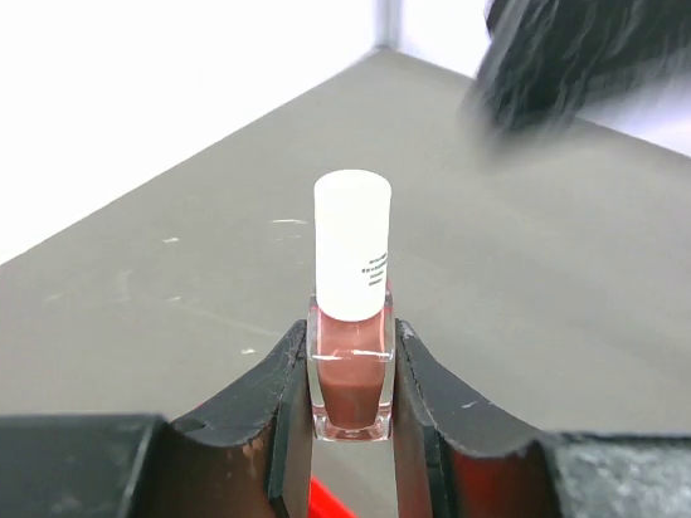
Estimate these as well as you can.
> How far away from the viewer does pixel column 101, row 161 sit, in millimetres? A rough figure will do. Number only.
629
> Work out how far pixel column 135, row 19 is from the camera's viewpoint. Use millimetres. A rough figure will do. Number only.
581
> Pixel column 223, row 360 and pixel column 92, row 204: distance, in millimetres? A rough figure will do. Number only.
308
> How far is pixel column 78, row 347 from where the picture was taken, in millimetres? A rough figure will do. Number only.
474
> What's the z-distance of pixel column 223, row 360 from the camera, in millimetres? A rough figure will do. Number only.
460
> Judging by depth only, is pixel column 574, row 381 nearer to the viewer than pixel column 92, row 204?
yes
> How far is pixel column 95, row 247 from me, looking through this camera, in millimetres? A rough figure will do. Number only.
569
